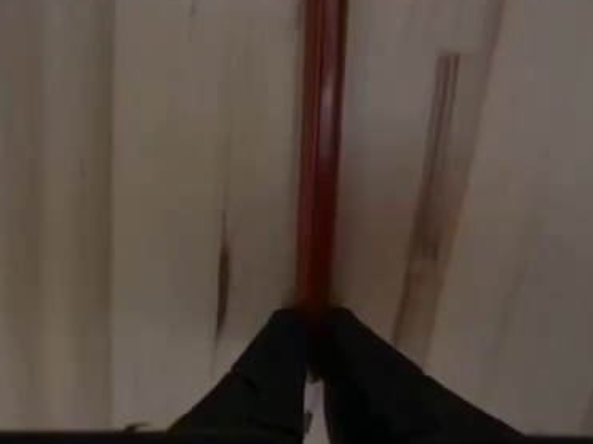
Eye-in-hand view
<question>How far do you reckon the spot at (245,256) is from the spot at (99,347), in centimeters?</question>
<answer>Approximately 3.0 centimeters</answer>
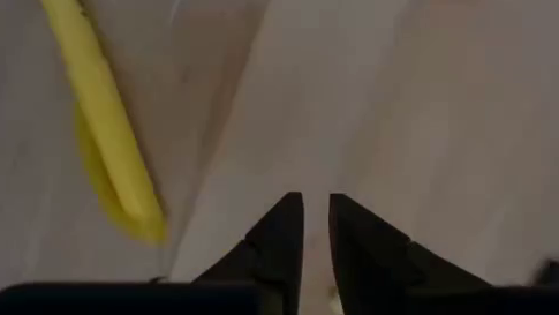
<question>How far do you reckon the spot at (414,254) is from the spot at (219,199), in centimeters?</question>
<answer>Approximately 9.2 centimeters</answer>
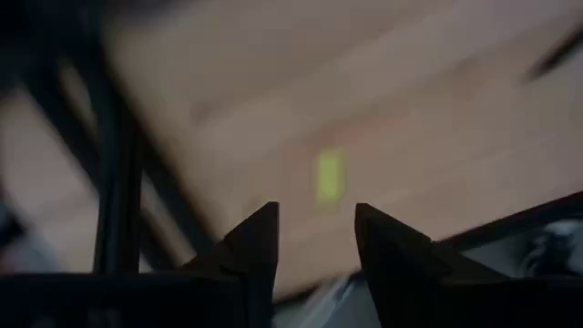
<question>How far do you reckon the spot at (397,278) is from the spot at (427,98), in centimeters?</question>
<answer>Approximately 21.7 centimeters</answer>
